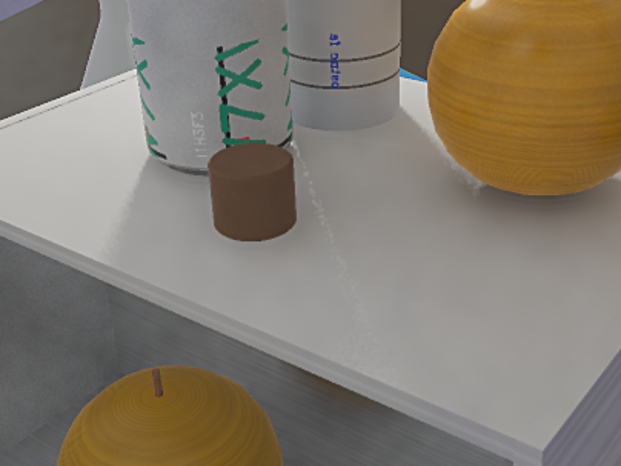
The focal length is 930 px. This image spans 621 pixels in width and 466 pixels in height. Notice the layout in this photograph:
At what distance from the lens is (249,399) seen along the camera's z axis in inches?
12.85

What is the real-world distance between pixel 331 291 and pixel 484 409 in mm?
62

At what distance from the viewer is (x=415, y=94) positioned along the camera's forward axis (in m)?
0.38

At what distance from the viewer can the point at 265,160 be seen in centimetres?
27.9

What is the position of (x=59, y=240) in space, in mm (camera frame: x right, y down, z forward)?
(-77, 2, 286)

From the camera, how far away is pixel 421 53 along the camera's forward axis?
4.210 feet

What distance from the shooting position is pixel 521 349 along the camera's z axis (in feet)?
0.75

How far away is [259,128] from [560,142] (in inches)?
4.07

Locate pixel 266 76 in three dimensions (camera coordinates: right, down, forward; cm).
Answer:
(-1.5, -5.2, 30.9)

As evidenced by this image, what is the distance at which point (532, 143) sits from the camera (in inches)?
10.41

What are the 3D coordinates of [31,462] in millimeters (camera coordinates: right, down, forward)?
(-117, 96, 391)

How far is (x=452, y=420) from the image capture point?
0.688 feet

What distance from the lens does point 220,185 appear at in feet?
0.90

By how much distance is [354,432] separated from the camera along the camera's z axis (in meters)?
0.35
